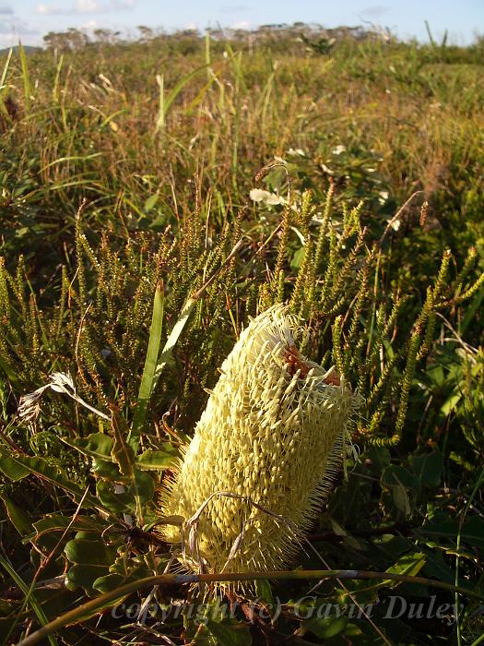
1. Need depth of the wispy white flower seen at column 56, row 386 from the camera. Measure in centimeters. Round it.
From the viewpoint of this photo, the wispy white flower seen at column 56, row 386 is 56 centimeters away.
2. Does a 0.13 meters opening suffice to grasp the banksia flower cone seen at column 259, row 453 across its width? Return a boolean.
true
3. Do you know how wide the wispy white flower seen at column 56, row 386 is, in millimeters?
The span of the wispy white flower seen at column 56, row 386 from edge to edge is 25 millimeters.
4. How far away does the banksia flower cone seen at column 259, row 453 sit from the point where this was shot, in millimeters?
From the lens, the banksia flower cone seen at column 259, row 453 is about 471 millimeters away.
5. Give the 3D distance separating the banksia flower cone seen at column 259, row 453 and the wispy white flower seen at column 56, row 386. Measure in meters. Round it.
As the crow flies, the banksia flower cone seen at column 259, row 453 to the wispy white flower seen at column 56, row 386 is 0.15 meters.
